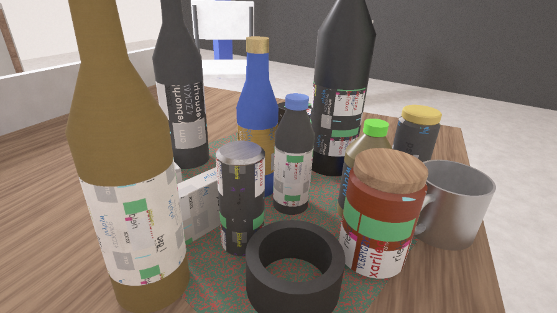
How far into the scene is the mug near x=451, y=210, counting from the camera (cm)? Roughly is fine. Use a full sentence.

The z-distance from the camera to the mug near x=451, y=210 is 38 cm.

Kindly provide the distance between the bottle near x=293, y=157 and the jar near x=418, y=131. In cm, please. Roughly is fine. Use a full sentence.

The distance separating the bottle near x=293, y=157 and the jar near x=418, y=131 is roughly 22 cm.

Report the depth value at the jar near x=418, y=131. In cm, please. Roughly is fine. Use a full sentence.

The jar near x=418, y=131 has a depth from the camera of 50 cm.

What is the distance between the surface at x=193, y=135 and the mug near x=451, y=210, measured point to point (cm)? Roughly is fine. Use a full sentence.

Going straight from the surface at x=193, y=135 to the mug near x=451, y=210 covers 40 cm.

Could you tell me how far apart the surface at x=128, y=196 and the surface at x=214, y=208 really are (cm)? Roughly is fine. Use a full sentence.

The real-world distance between the surface at x=128, y=196 and the surface at x=214, y=208 is approximately 17 cm.

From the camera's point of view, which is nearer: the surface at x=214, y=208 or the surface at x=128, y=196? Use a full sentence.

From the camera's viewpoint, the closer of the surface at x=214, y=208 and the surface at x=128, y=196 is the surface at x=128, y=196.

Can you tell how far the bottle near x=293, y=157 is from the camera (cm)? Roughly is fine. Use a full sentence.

The bottle near x=293, y=157 has a depth from the camera of 41 cm.

